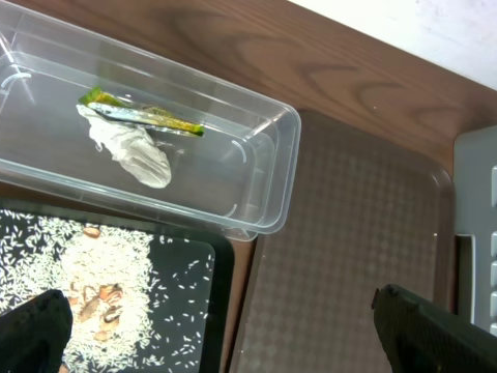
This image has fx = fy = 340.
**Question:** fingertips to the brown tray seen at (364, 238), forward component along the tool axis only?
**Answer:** About 30.9 centimetres.

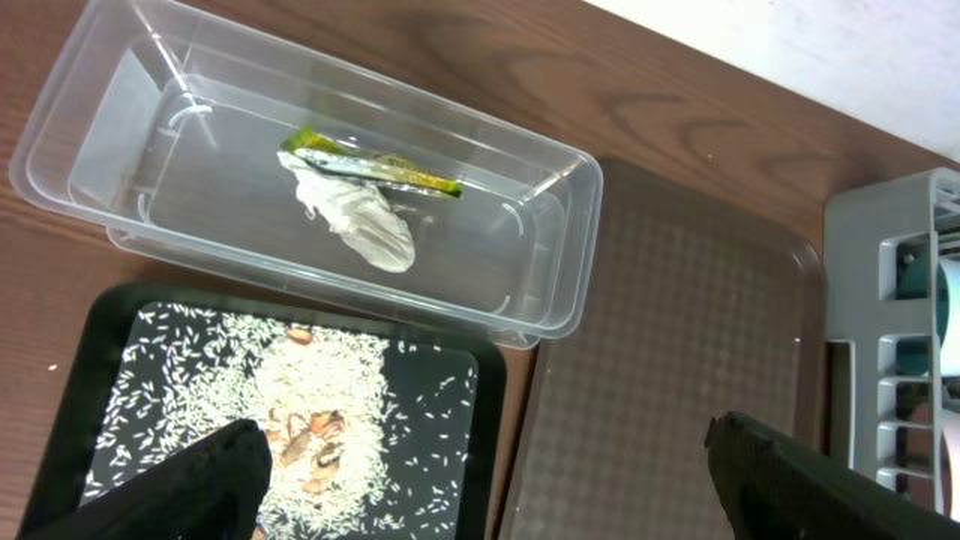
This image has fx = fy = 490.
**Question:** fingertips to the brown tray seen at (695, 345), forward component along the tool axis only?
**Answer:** About 30.9 centimetres.

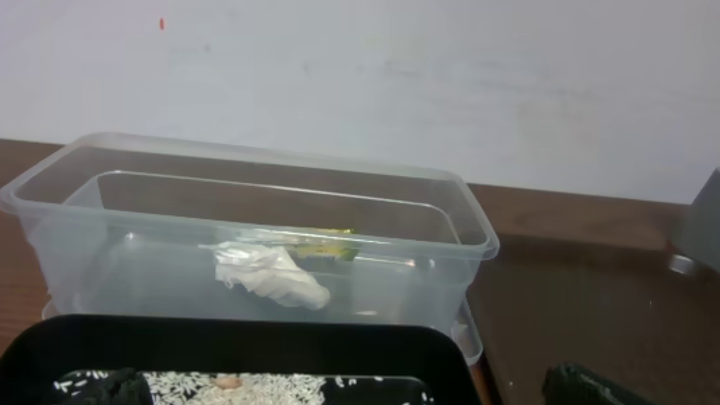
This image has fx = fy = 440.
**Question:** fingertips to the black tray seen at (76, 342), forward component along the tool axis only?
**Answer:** About 14.4 centimetres.

